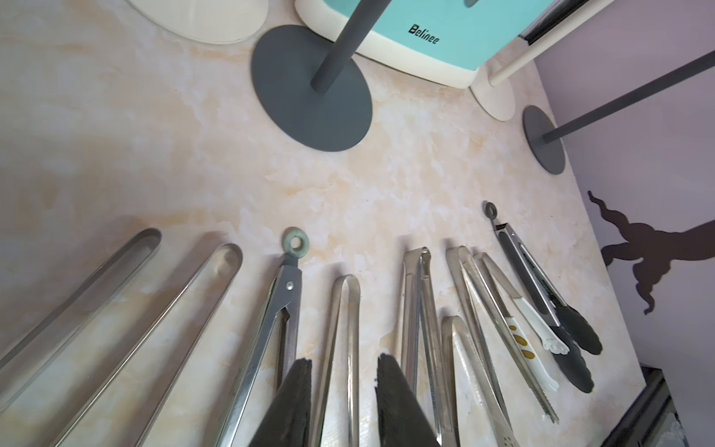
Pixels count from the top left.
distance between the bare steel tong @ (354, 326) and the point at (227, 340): 105 millimetres
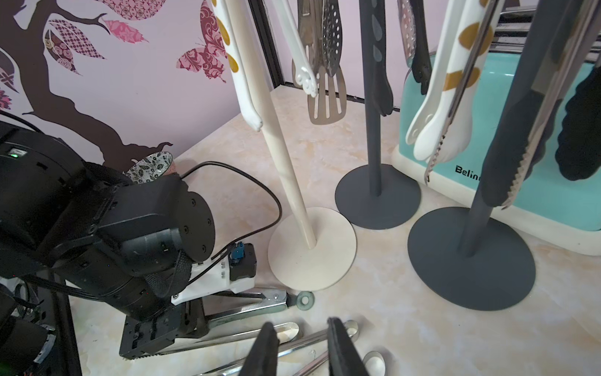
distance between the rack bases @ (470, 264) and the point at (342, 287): 165 millimetres
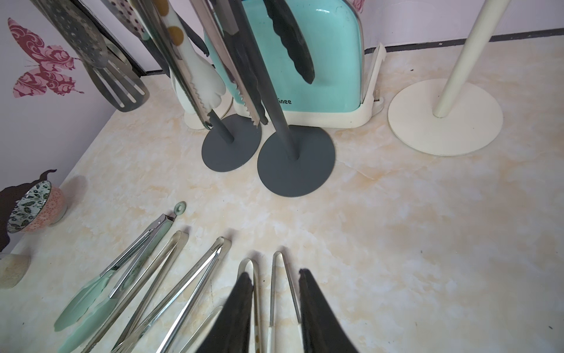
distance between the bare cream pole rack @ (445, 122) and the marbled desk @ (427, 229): 156 millimetres
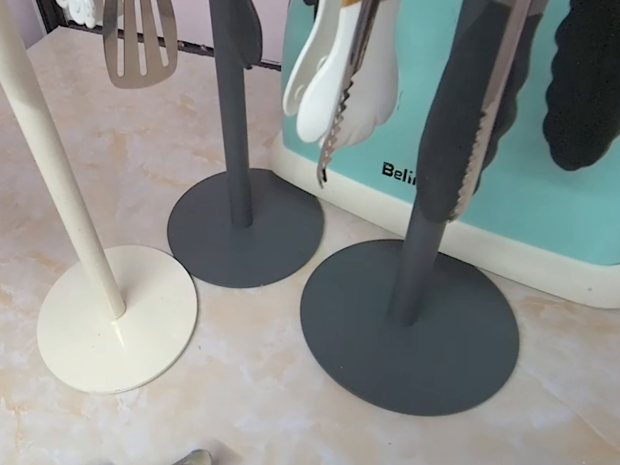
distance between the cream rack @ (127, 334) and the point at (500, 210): 275 millimetres
